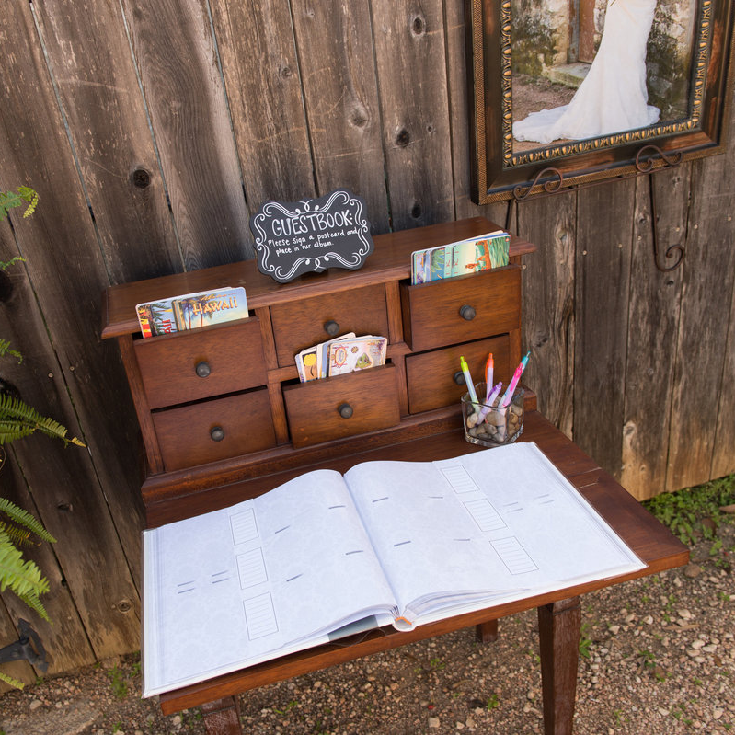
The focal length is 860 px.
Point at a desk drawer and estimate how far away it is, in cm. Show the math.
Location: (199, 359)
Edges: (142, 375), (260, 350)
Size in pixels = √((260 − 142)² + (375 − 350)²) = 121 px
Actual size ≈ 17.7 cm
Distance from the camera = focal length × actual size / size in pixels = 860 × 17.7 / 121 = 125.8 cm
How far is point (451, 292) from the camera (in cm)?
129.8
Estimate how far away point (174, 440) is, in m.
1.291
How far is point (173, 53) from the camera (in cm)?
134.8
